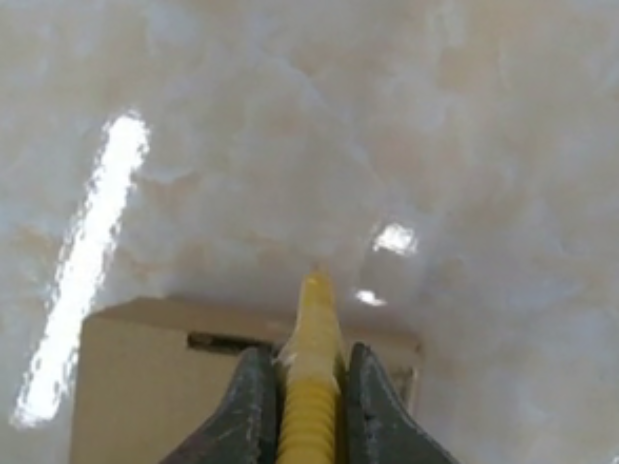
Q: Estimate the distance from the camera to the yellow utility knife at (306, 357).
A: 138 millimeters
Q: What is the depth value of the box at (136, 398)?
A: 228 millimeters
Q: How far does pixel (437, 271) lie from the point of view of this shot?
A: 245 millimeters
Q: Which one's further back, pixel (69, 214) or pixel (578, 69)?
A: pixel (69, 214)
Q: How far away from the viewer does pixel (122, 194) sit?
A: 267 millimeters
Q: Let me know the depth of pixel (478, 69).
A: 240 millimeters
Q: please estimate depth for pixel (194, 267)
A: 262 millimeters
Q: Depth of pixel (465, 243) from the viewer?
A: 243 millimeters
